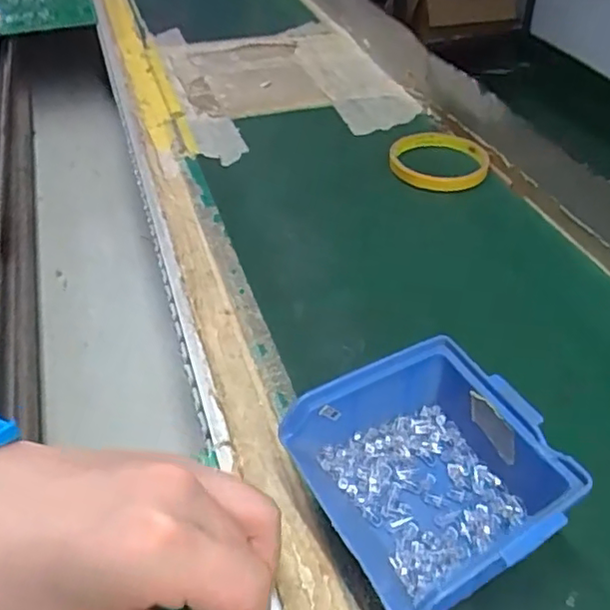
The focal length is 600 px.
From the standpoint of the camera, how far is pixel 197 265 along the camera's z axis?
0.420 m

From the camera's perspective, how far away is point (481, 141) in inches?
20.40

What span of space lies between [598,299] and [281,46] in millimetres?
530

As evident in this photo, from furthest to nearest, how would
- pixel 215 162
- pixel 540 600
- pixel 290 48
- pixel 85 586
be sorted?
pixel 290 48 > pixel 215 162 > pixel 540 600 > pixel 85 586

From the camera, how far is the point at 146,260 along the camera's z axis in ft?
2.052

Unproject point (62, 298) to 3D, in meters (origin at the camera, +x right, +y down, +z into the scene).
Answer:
(-0.226, -0.006, 0.592)

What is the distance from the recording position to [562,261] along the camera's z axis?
0.419 meters

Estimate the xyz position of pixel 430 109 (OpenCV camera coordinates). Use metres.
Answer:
(0.126, -0.195, 0.590)

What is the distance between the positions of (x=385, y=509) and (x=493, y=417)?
0.065 metres

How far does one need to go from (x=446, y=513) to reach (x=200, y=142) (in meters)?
0.417

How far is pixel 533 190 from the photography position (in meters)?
0.452

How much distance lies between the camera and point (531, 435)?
25.0 cm

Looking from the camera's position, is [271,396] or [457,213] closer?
[271,396]

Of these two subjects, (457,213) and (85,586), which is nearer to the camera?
(85,586)

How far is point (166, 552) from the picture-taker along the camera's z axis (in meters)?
0.191

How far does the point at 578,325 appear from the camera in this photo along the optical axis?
1.222 ft

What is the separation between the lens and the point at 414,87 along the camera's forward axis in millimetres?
617

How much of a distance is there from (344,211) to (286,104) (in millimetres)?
205

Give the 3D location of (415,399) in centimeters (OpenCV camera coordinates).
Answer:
(5.7, 4.9, 30.4)

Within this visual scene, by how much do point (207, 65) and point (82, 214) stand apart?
8.81 inches

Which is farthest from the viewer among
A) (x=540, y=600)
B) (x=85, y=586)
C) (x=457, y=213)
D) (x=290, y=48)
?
(x=290, y=48)

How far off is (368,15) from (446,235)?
387 mm

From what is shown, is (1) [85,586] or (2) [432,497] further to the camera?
(2) [432,497]
